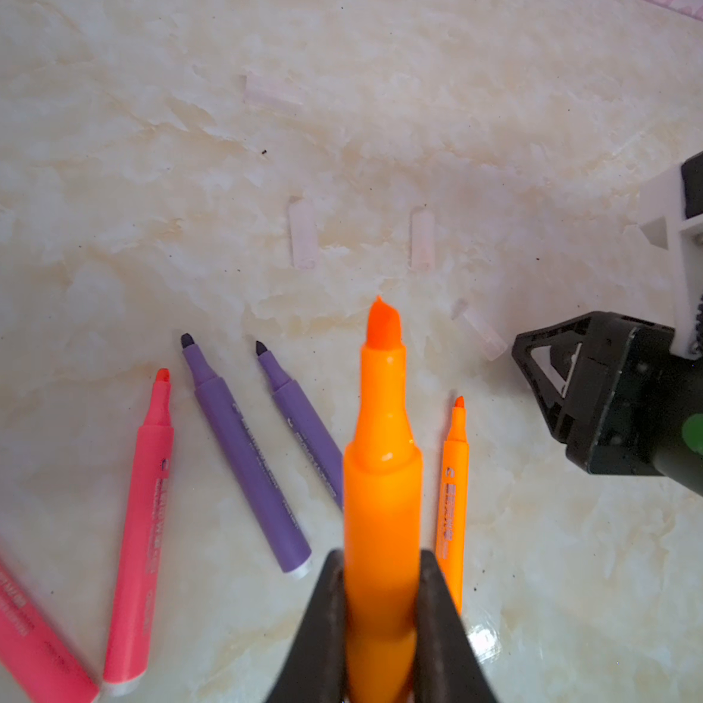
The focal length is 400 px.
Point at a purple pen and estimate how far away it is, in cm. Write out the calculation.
Position in the image: (216, 399)
Edge pixels: (183, 335), (303, 574)
Apparent size = sqrt((303 - 183)^2 + (574 - 335)^2) = 267 px
Real size: about 12.3 cm
Distance from the camera = focal length * real size / apparent size = 400 * 12.3 / 267 = 18.4 cm
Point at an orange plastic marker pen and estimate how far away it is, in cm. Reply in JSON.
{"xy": [454, 461], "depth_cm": 23.2}
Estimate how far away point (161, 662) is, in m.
0.173
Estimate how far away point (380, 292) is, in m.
0.253
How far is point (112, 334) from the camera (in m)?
0.196
